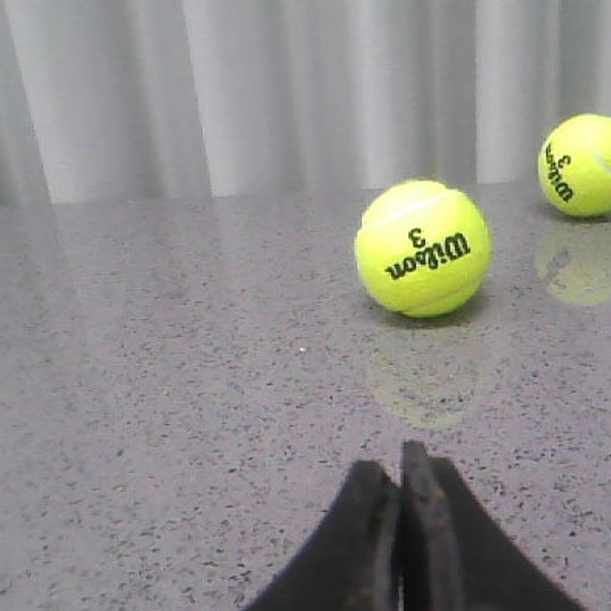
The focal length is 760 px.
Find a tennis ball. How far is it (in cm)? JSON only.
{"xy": [421, 240], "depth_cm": 33.8}
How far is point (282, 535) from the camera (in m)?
0.234
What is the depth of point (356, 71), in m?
0.573
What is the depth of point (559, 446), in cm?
27.0
